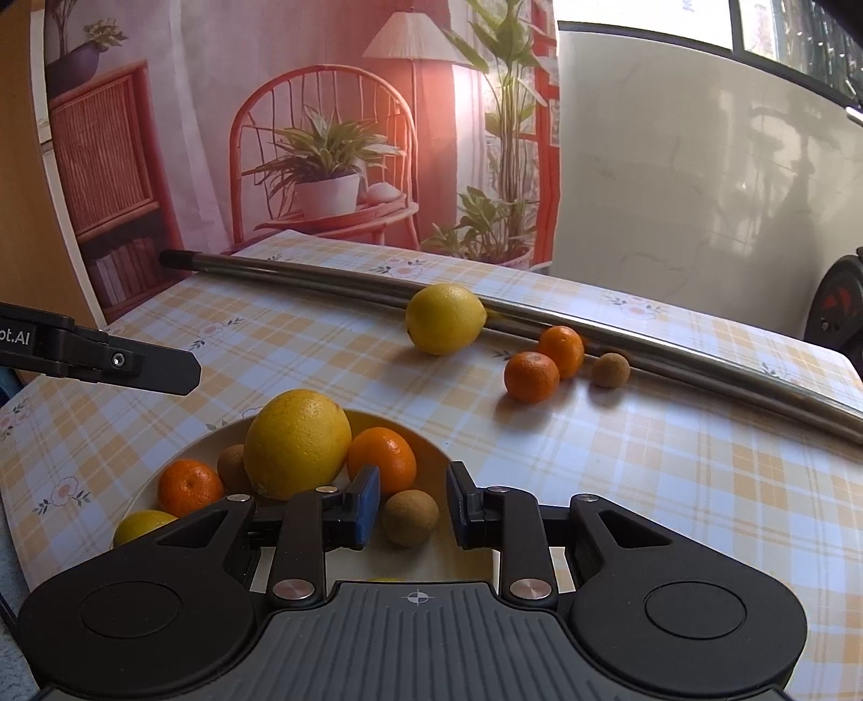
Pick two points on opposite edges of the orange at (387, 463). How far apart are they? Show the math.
Real span ≈ 3.7 cm
Opposite edges: (350, 444), (415, 477)
Span in pixels = √((415 - 350)² + (477 - 444)²) = 73 px
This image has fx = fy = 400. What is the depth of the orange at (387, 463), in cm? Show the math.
Depth = focal length × real span / span in pixels = 400 × 3.7 / 73 = 20.3 cm
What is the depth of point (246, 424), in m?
0.234
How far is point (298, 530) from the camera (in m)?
0.076
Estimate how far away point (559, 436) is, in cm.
24.6
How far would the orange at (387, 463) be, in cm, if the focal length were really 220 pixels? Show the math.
Depth = focal length × real span / span in pixels = 220 × 3.7 / 73 = 11.2 cm
